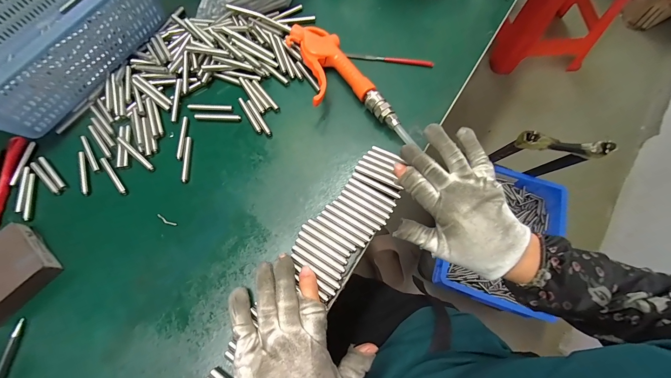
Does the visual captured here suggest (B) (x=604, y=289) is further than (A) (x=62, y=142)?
No

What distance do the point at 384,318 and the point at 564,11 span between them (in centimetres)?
185.2

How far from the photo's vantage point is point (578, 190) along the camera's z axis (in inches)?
48.97

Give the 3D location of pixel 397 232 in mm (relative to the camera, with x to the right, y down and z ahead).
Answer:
(64, 45, 295)

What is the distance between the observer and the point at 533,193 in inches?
37.66

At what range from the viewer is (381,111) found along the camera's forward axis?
13.09 inches

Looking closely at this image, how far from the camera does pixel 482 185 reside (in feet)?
0.918

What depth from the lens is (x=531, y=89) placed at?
1.342 m

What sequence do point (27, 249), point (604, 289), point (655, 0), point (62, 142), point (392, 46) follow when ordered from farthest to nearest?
point (655, 0), point (392, 46), point (62, 142), point (27, 249), point (604, 289)

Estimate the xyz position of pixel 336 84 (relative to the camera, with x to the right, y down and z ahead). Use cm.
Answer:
(0.2, -13.7, 37.6)

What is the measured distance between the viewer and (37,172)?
0.345 metres

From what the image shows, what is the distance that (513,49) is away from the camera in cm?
129.1

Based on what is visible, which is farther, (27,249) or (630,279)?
(27,249)

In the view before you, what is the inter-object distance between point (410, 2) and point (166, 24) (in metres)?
0.373

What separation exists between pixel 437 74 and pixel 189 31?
1.145 feet

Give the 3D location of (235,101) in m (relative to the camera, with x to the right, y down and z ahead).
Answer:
(-0.129, -0.113, 0.370)

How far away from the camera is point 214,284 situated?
292 millimetres

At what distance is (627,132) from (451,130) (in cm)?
72.1

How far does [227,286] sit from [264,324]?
0.206ft

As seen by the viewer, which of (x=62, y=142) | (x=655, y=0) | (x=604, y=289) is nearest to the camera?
(x=604, y=289)

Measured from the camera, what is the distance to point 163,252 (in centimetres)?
30.6

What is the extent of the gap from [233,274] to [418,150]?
0.770ft
